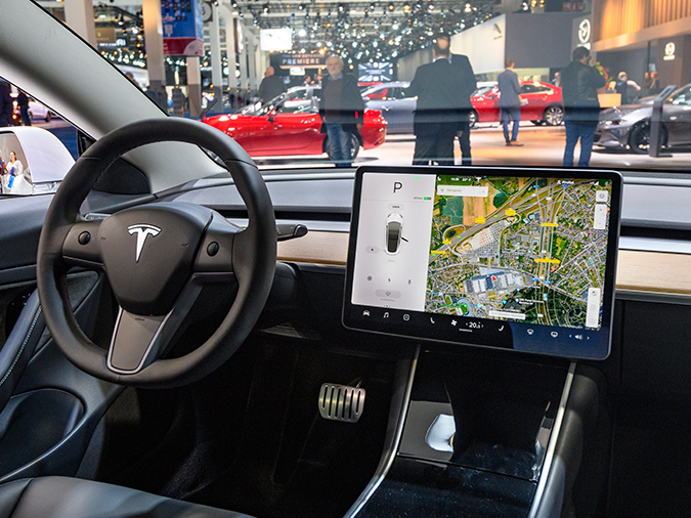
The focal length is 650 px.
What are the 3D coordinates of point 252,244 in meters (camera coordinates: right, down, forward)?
(-0.16, -0.03, 1.10)

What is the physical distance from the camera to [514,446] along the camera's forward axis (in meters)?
1.58

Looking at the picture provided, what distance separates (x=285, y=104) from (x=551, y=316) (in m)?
4.41

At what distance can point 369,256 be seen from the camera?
1.53 metres

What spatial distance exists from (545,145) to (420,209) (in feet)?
20.9

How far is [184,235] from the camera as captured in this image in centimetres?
114

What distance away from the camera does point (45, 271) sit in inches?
47.1

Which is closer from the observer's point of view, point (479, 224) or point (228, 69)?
point (479, 224)

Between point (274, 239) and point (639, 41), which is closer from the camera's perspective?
point (274, 239)

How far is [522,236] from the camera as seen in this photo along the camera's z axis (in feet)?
4.69

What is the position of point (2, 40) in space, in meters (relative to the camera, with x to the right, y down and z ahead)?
(-0.77, -0.49, 1.47)

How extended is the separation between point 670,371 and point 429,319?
1.92 feet

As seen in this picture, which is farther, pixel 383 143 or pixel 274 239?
pixel 383 143

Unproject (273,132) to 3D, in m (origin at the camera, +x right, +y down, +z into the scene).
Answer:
(-0.53, -0.94, 4.84)

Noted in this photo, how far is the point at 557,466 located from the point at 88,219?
45.0 inches

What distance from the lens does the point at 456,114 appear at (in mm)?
4829

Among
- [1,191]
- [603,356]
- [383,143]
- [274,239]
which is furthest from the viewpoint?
[383,143]

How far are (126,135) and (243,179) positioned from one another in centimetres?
25

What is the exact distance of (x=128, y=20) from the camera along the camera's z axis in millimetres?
22135

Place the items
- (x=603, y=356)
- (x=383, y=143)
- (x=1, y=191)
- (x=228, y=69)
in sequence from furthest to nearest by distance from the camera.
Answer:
(x=228, y=69) > (x=383, y=143) > (x=1, y=191) > (x=603, y=356)

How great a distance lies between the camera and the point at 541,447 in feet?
5.03

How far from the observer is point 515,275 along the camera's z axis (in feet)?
4.72

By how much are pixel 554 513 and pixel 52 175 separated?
1.59m
